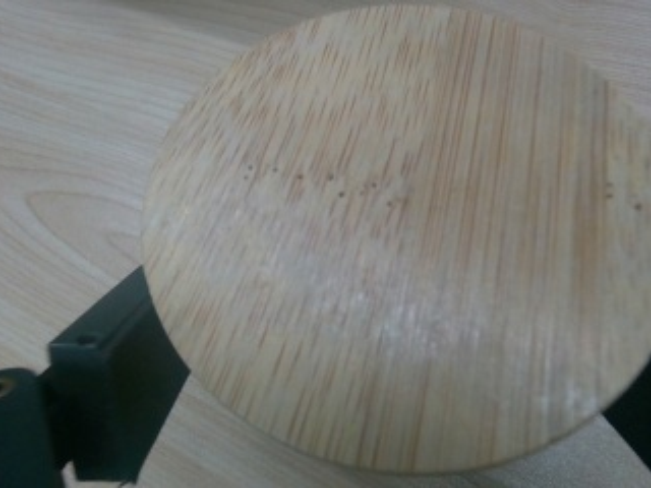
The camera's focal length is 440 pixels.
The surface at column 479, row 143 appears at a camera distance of 5.5 cm.
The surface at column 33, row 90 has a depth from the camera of 18.9 cm.
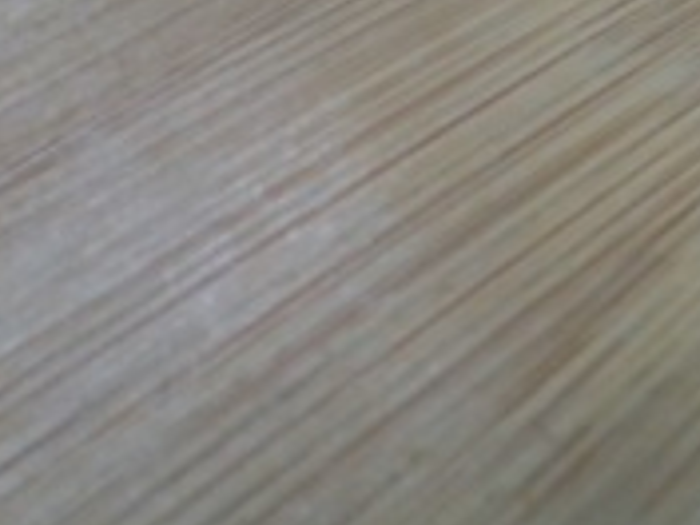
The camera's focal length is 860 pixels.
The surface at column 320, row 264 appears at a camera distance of 6.0 cm.
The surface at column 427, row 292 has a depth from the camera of 6.1 cm.
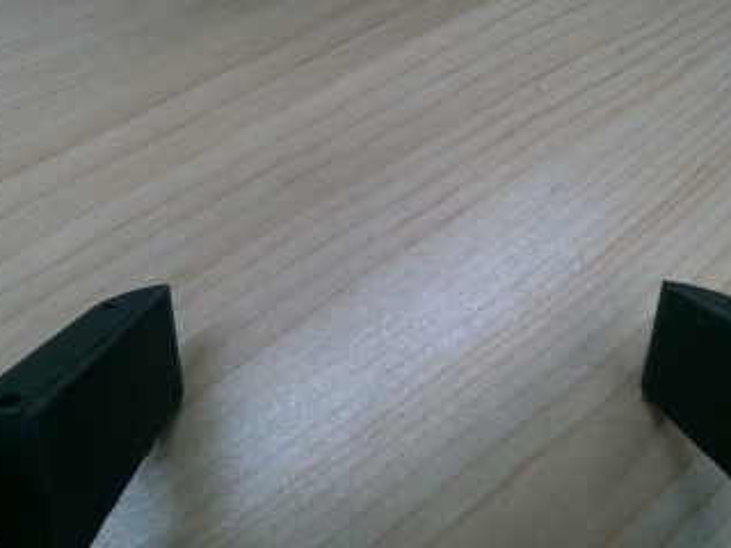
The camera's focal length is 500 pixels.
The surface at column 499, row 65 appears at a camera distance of 18.7 cm.
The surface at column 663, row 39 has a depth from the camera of 19.6 cm.
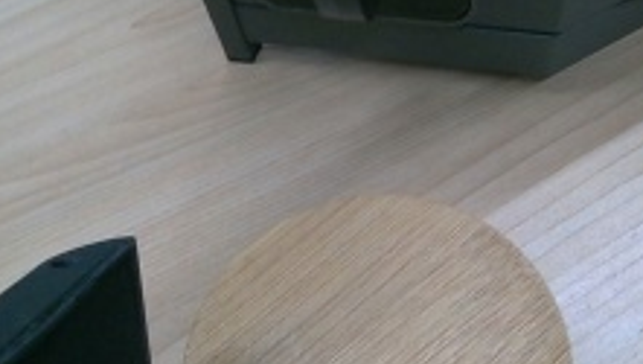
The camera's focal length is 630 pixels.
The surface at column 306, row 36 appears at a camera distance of 25.6 cm.
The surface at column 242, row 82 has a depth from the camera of 27.0 cm.
